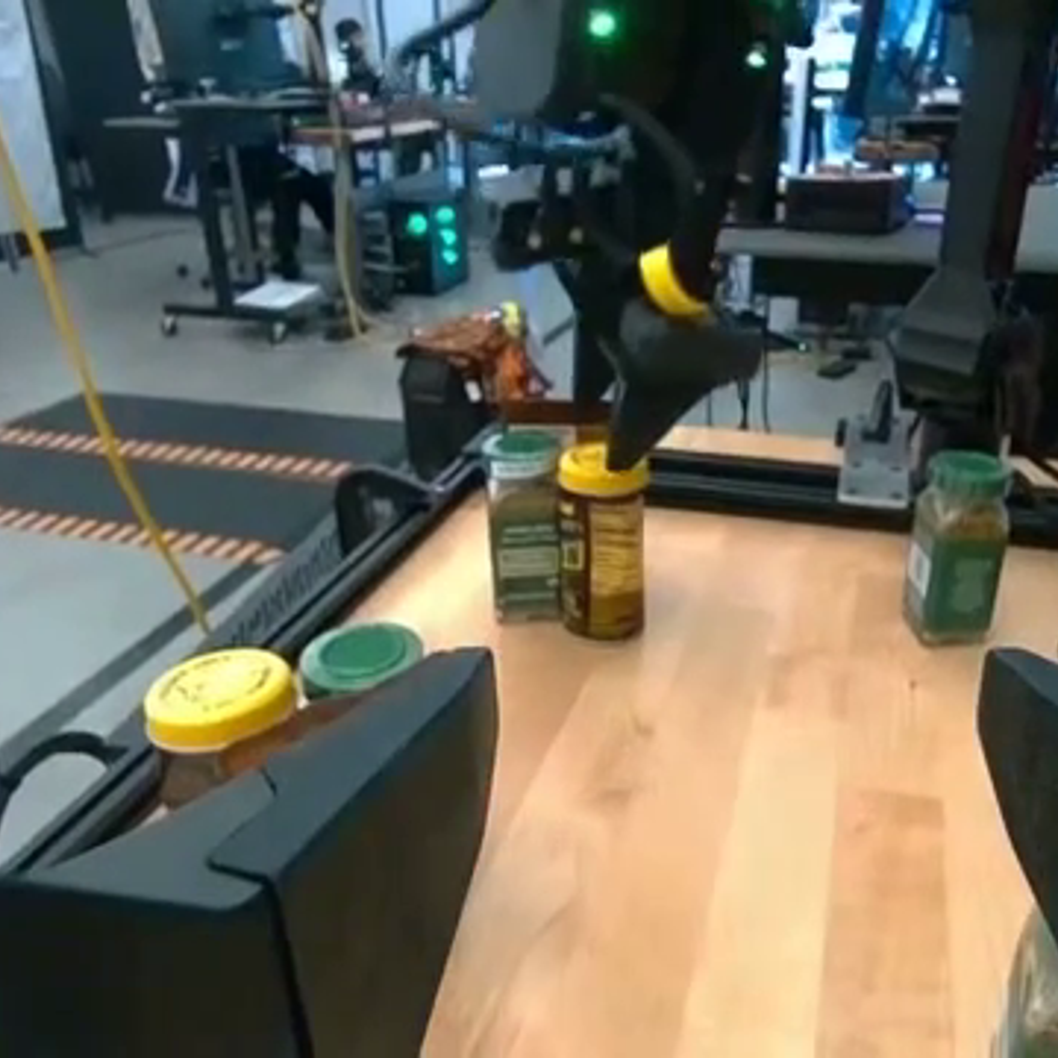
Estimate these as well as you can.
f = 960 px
### Does the yellow-lidded jar at pixel <601, 495> stretch wider than 1 inch? Return a boolean.
True

### Need to know how long the yellow-lidded jar at pixel <601, 495> is before moving on. Measure in inches. Digits only.
4

### Could you check which is nearer to the camera, the yellow-lidded jar at pixel <601, 495> or the yellow lid at pixel <221, 695>?
yellow lid

